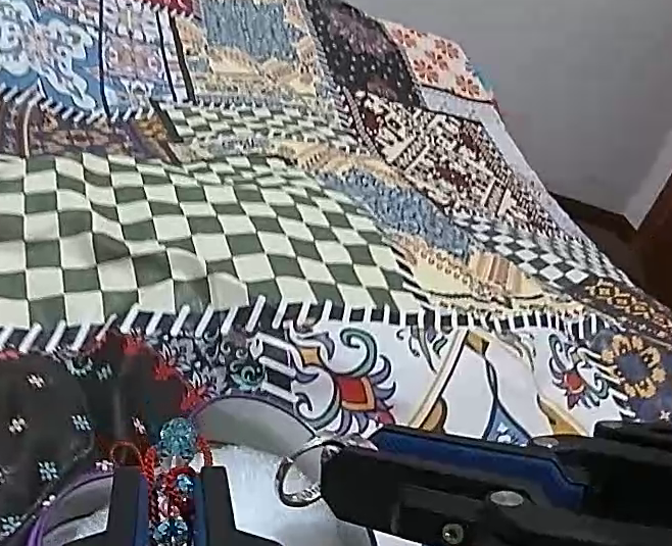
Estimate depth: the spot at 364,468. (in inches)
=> Approximately 5.5 inches.
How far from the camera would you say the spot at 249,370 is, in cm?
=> It's 23.4 centimeters away.
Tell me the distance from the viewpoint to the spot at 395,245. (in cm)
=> It's roughly 32.1 centimeters from the lens.
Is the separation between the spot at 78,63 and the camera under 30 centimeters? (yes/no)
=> no
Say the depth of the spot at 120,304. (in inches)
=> It's roughly 9.1 inches from the lens.
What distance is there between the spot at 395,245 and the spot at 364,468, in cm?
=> Straight line: 19.2 centimeters.
